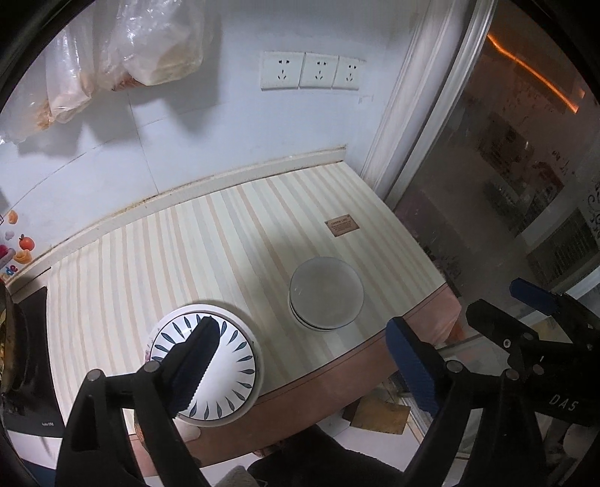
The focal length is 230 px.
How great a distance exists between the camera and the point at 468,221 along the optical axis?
531mm

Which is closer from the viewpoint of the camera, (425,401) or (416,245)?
(425,401)

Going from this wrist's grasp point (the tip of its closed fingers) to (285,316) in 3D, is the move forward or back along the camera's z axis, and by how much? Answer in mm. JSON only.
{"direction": "forward", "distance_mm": 283}

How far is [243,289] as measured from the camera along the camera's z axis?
0.433 m

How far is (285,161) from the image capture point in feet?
2.031

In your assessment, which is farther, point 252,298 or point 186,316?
point 252,298

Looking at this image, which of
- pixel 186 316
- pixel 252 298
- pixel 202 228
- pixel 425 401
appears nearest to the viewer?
pixel 425 401

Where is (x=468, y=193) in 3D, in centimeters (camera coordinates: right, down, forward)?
(47.0, -17.2, 50.6)

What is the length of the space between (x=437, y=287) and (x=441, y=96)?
0.485 m

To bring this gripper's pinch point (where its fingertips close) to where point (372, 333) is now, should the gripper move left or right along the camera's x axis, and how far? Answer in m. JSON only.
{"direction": "right", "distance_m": 0.139}

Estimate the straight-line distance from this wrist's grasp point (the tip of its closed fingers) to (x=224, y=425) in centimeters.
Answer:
29.6

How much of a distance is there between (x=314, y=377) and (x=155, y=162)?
577 mm

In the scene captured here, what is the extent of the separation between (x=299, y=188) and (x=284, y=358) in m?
0.445

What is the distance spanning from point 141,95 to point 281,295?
0.511 meters

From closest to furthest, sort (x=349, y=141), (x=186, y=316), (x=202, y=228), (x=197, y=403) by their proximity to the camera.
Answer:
(x=197, y=403), (x=186, y=316), (x=202, y=228), (x=349, y=141)

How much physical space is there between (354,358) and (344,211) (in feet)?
1.209

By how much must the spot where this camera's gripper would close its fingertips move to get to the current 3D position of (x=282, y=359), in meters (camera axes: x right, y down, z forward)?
(-0.031, 0.146, 0.238)

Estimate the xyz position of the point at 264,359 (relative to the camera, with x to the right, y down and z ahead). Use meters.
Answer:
(-0.064, 0.180, 0.364)

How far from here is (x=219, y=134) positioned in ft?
1.539

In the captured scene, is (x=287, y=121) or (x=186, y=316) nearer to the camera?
(x=186, y=316)

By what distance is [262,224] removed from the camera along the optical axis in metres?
0.533

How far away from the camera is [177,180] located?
51.2cm

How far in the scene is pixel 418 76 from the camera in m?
0.376

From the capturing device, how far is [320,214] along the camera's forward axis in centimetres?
57.5

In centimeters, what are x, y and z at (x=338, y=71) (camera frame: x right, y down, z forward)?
(9.4, -45.8, 43.7)

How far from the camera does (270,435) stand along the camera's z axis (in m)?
0.287

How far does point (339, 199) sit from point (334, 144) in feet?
0.633
